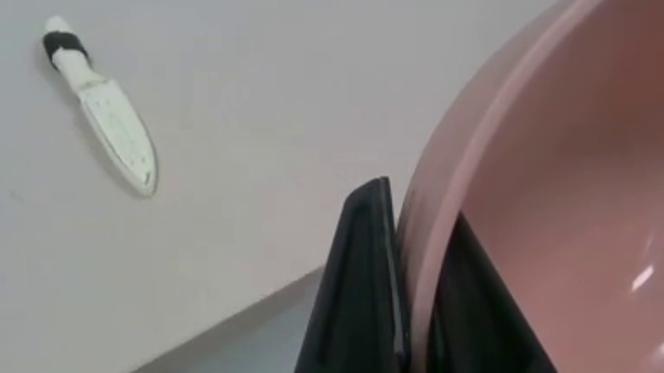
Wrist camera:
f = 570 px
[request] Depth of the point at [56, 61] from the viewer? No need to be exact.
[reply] 39 cm
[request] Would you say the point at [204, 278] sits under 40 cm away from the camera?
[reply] yes
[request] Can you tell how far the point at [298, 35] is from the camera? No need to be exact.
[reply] 47 cm
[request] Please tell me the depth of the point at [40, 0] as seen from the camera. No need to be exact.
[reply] 49 cm
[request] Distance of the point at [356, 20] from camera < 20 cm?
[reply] no
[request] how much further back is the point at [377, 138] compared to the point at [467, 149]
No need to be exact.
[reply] 27 cm
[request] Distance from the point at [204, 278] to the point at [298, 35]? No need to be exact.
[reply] 27 cm
